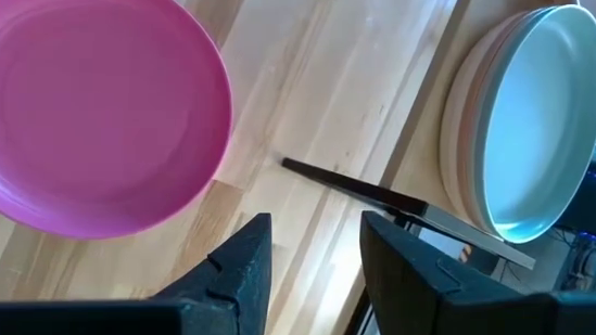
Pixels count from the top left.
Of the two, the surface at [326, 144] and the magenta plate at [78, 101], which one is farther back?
the surface at [326, 144]
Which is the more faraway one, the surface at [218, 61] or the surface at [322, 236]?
the surface at [322, 236]
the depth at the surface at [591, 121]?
0.336 meters
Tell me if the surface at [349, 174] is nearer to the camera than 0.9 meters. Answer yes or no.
yes
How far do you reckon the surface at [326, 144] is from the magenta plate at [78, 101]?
0.249 meters
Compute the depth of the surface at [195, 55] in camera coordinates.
0.293 meters
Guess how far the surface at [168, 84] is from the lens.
0.294 meters
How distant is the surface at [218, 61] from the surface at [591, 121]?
0.346 meters
